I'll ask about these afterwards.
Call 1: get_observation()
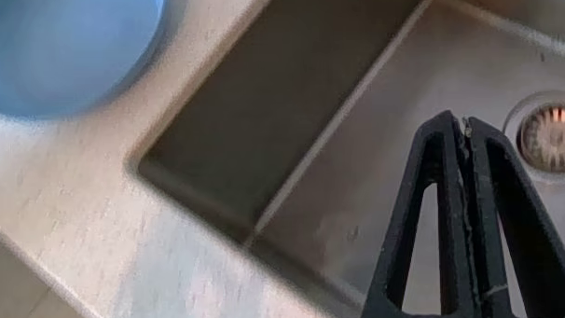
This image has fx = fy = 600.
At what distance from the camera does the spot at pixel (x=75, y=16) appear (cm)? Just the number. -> 67
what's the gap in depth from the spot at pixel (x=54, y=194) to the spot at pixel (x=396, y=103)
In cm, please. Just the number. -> 15
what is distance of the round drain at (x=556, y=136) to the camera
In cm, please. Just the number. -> 63
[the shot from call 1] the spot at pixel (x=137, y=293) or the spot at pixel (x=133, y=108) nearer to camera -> spot at pixel (x=137, y=293)
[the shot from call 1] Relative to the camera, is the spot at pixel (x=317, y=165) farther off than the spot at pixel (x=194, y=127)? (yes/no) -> Yes
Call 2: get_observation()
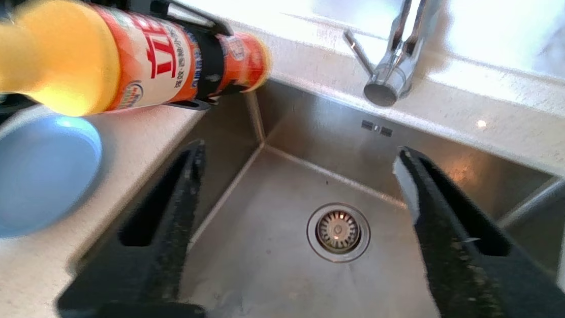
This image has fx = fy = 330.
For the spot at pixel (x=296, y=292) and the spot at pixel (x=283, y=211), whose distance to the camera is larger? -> spot at pixel (x=283, y=211)
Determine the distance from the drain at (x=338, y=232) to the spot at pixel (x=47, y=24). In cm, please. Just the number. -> 56
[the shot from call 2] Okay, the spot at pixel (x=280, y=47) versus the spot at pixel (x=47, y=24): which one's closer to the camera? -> spot at pixel (x=47, y=24)
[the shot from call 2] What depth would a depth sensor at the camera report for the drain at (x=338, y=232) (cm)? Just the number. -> 62
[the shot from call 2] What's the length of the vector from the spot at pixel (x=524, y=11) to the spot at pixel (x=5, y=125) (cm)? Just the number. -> 81
